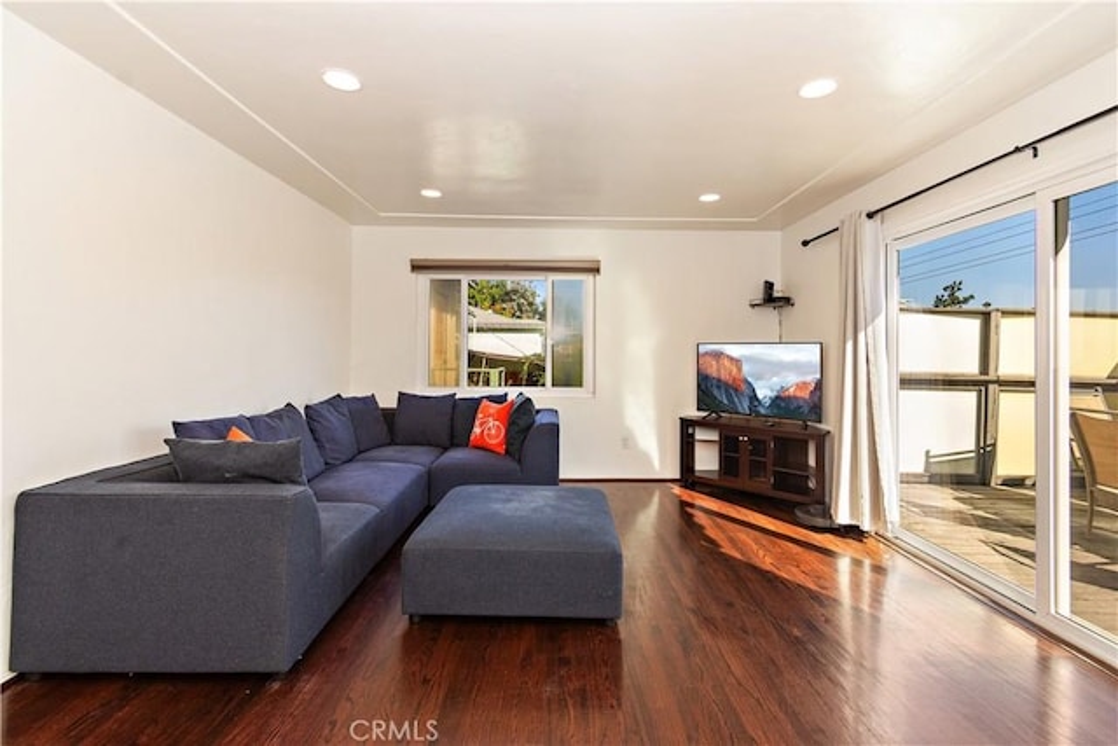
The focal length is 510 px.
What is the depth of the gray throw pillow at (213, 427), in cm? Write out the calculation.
Endpoints: (172, 432), (251, 425)
Actual size ~ 37.5 cm
Size in pixels = sqrt((251 - 172)**2 + (432 - 425)**2) = 79 px
Distance from the camera = focal length * actual size / size in pixels = 510 * 37.5 / 79 = 242.1 cm
